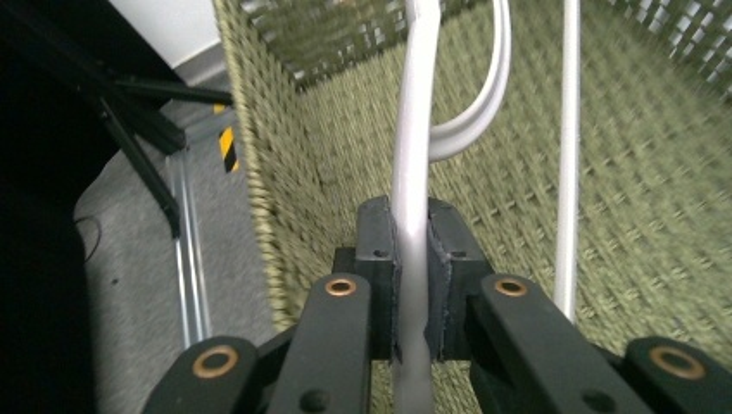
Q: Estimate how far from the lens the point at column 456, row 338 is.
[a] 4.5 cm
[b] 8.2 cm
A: b
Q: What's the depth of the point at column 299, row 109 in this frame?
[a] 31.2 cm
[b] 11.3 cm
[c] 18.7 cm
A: a
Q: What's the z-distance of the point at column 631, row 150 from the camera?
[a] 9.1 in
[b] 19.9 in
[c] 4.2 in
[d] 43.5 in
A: a
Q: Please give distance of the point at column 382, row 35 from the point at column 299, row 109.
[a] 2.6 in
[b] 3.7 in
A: b
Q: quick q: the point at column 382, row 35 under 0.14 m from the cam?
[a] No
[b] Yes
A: a
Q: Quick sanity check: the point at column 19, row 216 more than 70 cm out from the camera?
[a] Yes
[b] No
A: a
